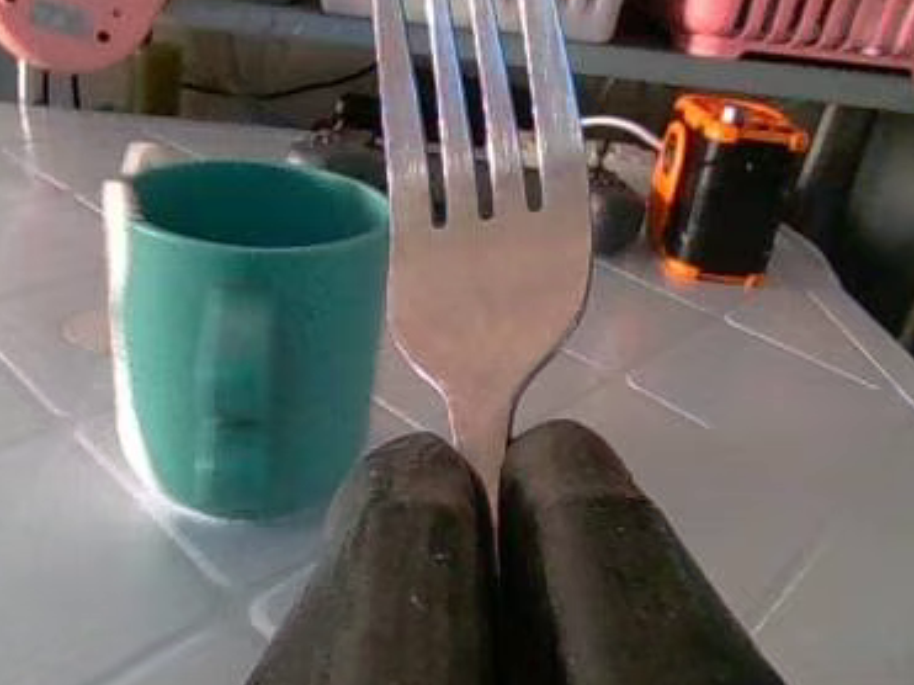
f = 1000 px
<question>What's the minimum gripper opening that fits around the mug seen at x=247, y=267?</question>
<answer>about 2.9 inches</answer>
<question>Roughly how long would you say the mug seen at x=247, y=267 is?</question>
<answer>about 4.4 inches</answer>
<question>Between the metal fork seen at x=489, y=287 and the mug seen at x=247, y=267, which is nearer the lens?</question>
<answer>the metal fork</answer>
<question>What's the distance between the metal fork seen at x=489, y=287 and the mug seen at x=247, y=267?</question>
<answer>about 5.7 inches</answer>
